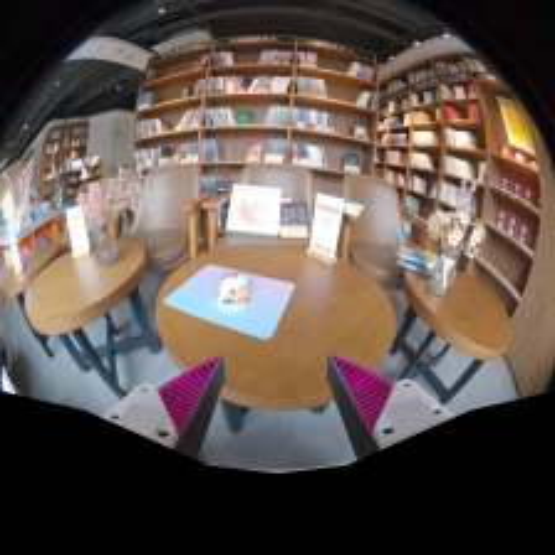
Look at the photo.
Question: What's the camera depth reading for the surface at (199, 343), in meters?
Answer: approximately 0.36 meters

Question: Please estimate how far the surface at (100, 281) lies from the surface at (400, 167). Answer in meters.
Answer: approximately 3.91 meters

Question: the depth at the surface at (400, 167), in meters?
Answer: approximately 2.82 meters

Question: How much distance separates the camera from the surface at (100, 281), in meters?
Answer: approximately 0.47 meters

